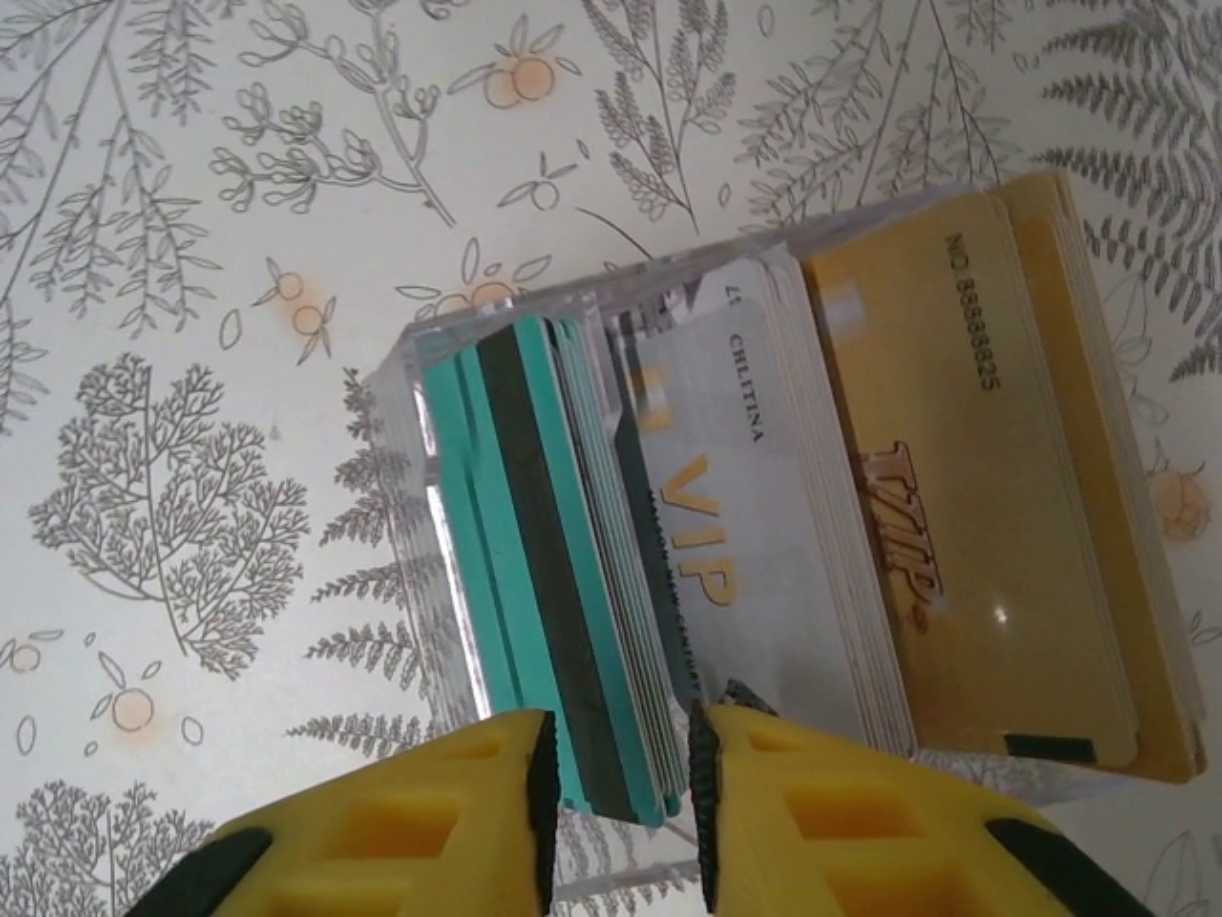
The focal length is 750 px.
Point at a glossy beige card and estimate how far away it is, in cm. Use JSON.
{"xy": [1007, 650], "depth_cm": 11.8}
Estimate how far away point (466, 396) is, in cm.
13.2
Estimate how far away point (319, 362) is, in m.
0.173
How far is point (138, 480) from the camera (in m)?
0.167
